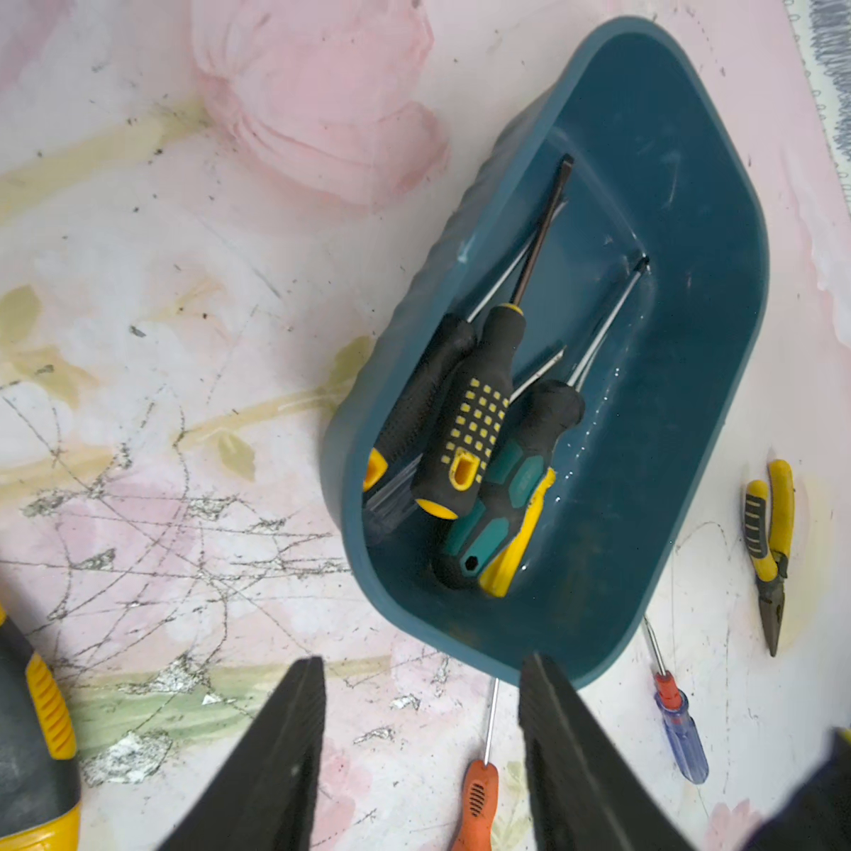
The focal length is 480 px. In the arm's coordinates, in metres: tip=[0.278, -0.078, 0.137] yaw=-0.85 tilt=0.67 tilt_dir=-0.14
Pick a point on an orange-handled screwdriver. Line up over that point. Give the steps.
Orange-handled screwdriver: at (481, 778)
Spot straight below the gripper: (273, 530)
Gap right in the image ~ 0.103 m
Gap up in the image ~ -0.137 m
Image right, in the arm's axes = (cos(yaw), sin(yaw)) = (cos(-0.85), sin(-0.85)) = (0.660, -0.751)
Image up, in the arm's axes = (-sin(yaw), cos(yaw)) = (0.751, 0.660)
Move = gap right * image right + gap up * image up = 0.103 * (0.660, -0.751) + (-0.137) * (0.751, 0.660) = (-0.035, -0.168) m
New position = tip + move = (0.278, -0.078) + (-0.035, -0.168) = (0.243, -0.246) m
Distance to move = sqrt((-0.035)**2 + (-0.168)**2) = 0.172 m
Already lined up (within 0.02 m)? 0.172 >= 0.02, so no
